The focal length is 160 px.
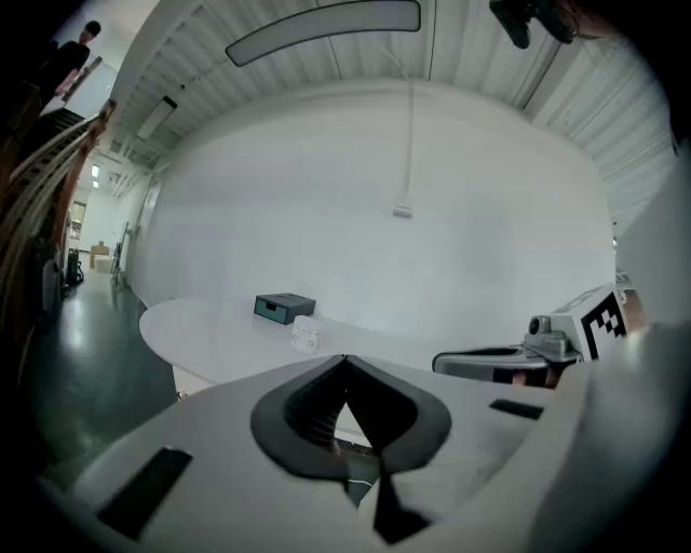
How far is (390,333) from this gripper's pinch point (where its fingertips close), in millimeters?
641

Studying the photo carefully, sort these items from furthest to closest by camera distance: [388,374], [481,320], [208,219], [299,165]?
[208,219]
[299,165]
[481,320]
[388,374]

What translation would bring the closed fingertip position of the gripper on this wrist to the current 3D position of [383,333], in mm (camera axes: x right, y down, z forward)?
(166, 199, 581)

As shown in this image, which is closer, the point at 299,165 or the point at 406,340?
the point at 406,340

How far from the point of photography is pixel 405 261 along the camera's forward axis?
0.694 metres

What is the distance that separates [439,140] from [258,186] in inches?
44.09

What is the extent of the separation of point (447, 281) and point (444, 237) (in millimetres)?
202

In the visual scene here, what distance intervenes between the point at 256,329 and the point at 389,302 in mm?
528

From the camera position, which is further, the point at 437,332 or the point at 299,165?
the point at 299,165

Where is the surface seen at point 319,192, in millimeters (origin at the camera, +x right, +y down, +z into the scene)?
(-135, -443, 799)

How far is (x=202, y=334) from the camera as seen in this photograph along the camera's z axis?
1.019ft

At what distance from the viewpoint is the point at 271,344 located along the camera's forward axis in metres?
0.381

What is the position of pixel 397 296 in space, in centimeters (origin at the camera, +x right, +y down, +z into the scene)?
(23.3, 8.8, 69.2)

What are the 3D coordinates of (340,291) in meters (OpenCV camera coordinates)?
(-0.019, 0.067, 0.744)

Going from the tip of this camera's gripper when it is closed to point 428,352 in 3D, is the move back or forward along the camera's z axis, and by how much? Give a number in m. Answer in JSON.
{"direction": "forward", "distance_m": 0.430}

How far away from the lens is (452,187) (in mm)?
663

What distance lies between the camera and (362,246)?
737mm

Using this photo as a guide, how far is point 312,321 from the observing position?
0.381 meters

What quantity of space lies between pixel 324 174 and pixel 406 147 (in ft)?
1.564

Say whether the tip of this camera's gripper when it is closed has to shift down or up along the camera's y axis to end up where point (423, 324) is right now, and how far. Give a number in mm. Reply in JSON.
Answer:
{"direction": "down", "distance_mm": 158}

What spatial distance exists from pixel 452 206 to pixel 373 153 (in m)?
0.500

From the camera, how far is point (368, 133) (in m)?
0.767

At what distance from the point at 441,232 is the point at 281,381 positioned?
802mm

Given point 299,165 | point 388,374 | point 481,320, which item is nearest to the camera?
point 388,374

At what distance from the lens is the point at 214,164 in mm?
1036

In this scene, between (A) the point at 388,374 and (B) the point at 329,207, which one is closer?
(A) the point at 388,374

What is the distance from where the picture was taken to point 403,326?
678mm
